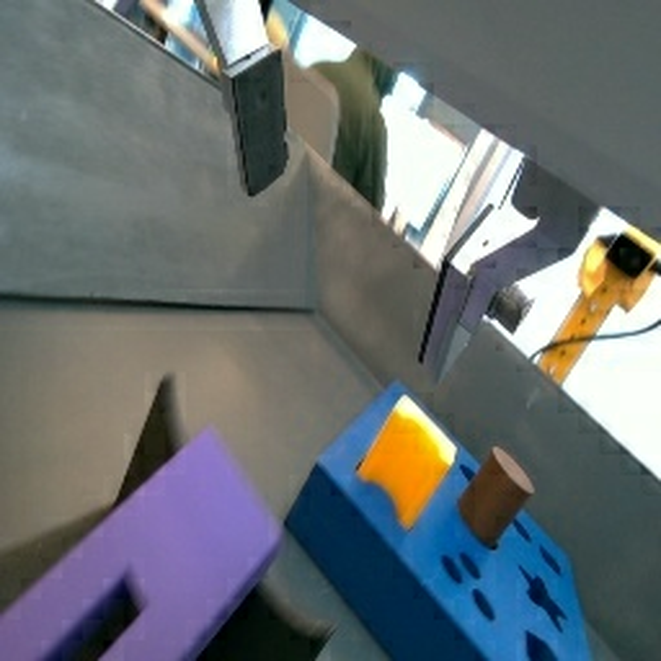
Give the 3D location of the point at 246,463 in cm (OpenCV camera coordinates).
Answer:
(-6.0, 7.9, 31.7)

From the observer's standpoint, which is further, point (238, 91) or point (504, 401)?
point (504, 401)

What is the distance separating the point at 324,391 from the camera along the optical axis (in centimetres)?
47.7

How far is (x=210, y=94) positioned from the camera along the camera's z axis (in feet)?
1.575

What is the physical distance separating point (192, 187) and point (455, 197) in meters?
2.561

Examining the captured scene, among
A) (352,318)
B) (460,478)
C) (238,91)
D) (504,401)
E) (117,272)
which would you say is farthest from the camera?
(352,318)

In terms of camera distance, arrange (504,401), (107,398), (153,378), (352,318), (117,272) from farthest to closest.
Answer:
(352,318) → (504,401) → (117,272) → (153,378) → (107,398)

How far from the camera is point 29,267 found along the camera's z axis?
292 millimetres

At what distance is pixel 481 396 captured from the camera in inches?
21.23

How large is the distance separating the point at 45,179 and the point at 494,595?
1.358ft

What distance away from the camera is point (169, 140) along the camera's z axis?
1.374 ft

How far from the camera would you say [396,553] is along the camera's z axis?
0.864 feet

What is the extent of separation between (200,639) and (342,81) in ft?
5.096

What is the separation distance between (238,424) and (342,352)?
0.888 ft

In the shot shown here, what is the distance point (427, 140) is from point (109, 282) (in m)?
2.823

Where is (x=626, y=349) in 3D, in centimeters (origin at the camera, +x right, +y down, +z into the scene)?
(157.5, 7.6, 207.3)

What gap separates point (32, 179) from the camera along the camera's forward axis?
11.82 inches

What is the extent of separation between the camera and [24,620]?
0.141 m

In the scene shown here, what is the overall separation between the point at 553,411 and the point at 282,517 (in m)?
0.385

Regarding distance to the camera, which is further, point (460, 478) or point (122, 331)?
point (460, 478)

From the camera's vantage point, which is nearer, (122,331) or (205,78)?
(122,331)

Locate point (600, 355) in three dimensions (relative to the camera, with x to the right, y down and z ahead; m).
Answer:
(1.478, 0.099, 2.127)

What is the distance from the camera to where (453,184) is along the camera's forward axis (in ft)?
8.921
